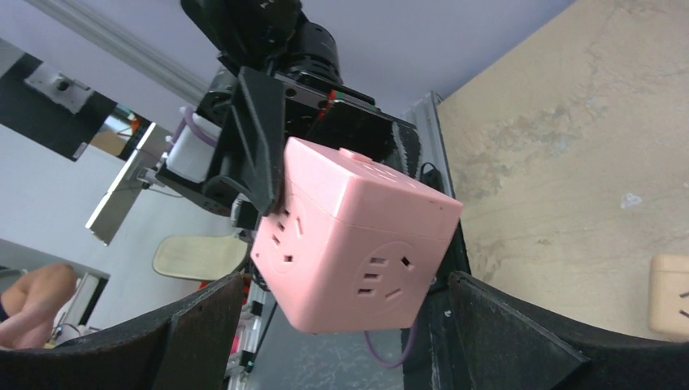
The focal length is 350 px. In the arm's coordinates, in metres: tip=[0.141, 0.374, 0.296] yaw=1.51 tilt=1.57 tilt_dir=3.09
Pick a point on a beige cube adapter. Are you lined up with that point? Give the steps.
Beige cube adapter: at (668, 305)
Going straight down, the gripper lands at: (346, 262)
Gap right in the picture: about 0.077 m
Gap up in the picture: about 0.029 m (measured in the arm's xy plane; from this camera angle, the point appears below the landing spot)
Picture right, in the arm's axes = (cos(yaw), sin(yaw)) = (cos(1.51), sin(1.51)) = (0.061, 0.998)
Picture up, in the arm's axes = (-sin(yaw), cos(yaw)) = (-0.998, 0.061)
Move = gap right * picture right + gap up * picture up = 0.077 * (0.061, 0.998) + 0.029 * (-0.998, 0.061) = (-0.024, 0.079) m
New position = tip + move = (0.141, 0.374) + (-0.024, 0.079) = (0.117, 0.453) m
Distance to move = sqrt((-0.024)^2 + 0.079^2) = 0.083 m
Lined up (within 0.02 m)? 0.083 >= 0.02, so no
